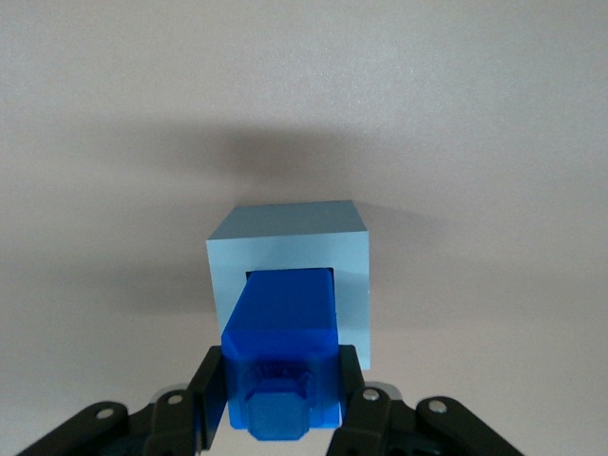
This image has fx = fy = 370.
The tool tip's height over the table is 138mm.
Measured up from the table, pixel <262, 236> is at 74mm.
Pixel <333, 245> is 77mm above the table.
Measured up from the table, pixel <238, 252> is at 78mm.
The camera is 271mm above the table.
